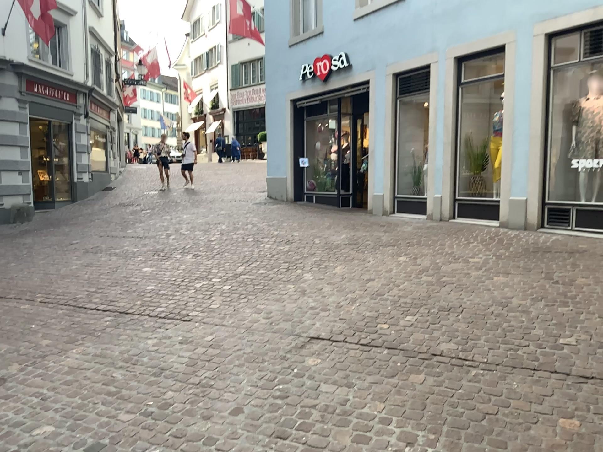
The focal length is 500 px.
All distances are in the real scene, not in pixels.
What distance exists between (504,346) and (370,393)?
109 cm

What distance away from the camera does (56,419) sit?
9.47ft

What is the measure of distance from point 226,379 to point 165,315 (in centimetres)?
152

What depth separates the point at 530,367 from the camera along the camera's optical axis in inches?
121

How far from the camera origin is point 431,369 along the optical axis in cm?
314

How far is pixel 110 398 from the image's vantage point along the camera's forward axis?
122 inches

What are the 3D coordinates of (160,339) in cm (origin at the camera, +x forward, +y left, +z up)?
(402, 109, -90)

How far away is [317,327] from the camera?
157 inches

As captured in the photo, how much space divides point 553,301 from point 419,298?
1070mm

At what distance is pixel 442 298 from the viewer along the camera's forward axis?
14.4 feet

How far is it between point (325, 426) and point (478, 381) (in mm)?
988

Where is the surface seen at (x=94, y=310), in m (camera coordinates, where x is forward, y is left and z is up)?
(4.88, 1.96, -0.82)

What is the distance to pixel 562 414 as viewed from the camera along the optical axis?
2562 millimetres

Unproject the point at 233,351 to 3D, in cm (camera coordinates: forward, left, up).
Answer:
(368, 46, -91)

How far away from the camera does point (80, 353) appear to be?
385 centimetres

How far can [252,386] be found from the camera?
10.2ft
